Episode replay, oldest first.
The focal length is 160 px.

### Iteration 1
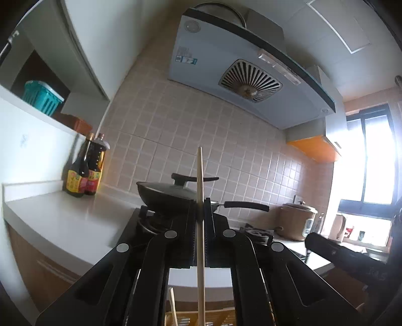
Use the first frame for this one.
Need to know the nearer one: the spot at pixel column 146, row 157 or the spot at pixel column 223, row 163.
The spot at pixel column 146, row 157.


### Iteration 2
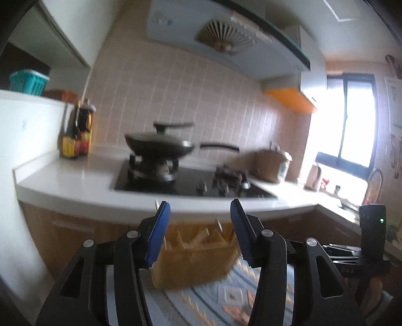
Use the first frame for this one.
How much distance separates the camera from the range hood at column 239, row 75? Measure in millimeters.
~698 millimetres.

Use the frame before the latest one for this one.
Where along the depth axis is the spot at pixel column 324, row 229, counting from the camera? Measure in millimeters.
~958 millimetres.

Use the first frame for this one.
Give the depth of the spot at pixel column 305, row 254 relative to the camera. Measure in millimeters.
~523 millimetres.

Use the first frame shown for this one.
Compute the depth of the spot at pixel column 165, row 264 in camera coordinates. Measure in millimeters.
~61 millimetres.

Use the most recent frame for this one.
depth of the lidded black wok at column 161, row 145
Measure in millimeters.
~540 millimetres.

